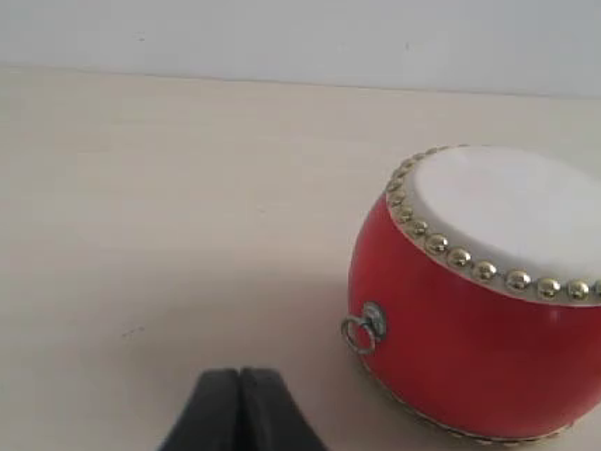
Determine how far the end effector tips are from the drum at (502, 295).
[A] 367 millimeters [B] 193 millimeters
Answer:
[B]
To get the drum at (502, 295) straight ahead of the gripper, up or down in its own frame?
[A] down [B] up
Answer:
[A]
